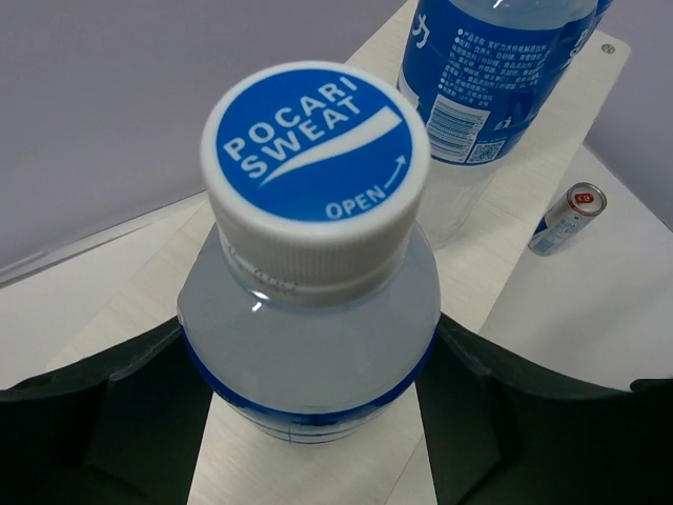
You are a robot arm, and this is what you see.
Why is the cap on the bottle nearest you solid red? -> It isn't red; it's white with a blue top.
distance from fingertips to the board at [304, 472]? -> about 12.0 cm
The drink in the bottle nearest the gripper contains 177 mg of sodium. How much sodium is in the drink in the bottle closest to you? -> 177 mg
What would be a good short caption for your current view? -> Gripper closing in on a drink bottle
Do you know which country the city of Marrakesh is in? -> Morocco
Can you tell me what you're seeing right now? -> I see a Pocari Sweat bottle between two dark gripper fingers, with another blue-labelled bottle behind it on a pale board and a small can off to the right.
